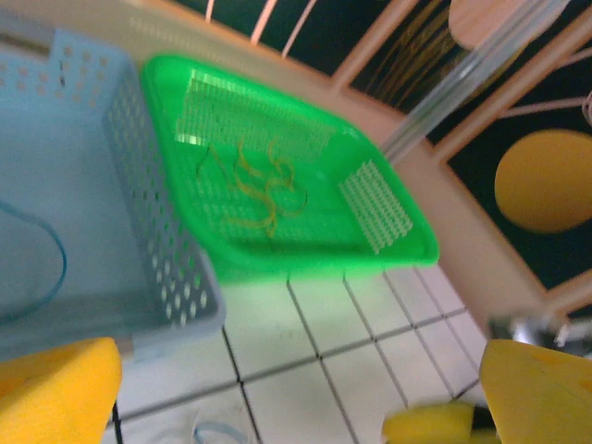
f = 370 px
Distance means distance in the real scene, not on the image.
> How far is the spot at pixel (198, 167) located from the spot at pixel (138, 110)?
11.1 centimeters.
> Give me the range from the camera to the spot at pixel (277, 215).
47.3 centimeters.
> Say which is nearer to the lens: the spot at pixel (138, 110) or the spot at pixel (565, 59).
The spot at pixel (138, 110).
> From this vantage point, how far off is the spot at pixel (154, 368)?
27.3 centimeters.
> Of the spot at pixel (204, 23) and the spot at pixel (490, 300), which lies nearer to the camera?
The spot at pixel (204, 23).
